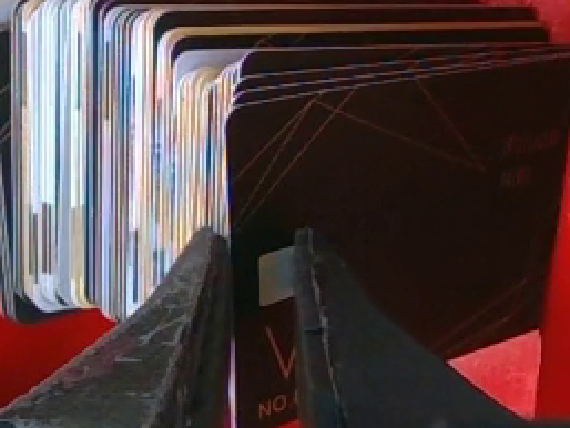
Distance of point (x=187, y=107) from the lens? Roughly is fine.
6 in
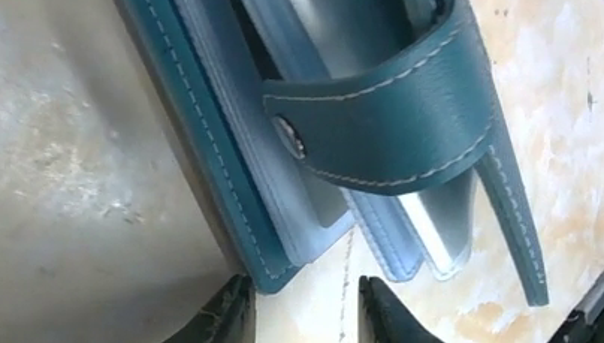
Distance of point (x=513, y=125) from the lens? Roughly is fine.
9 in
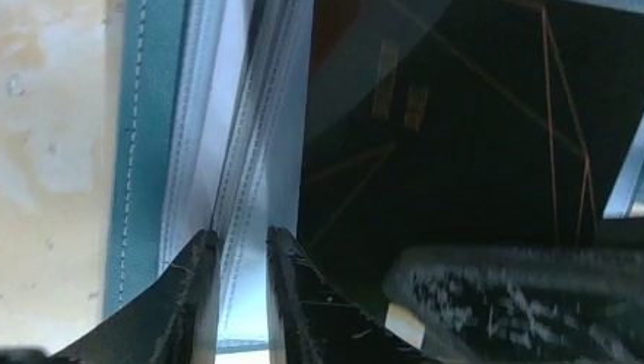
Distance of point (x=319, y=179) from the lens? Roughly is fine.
5 in
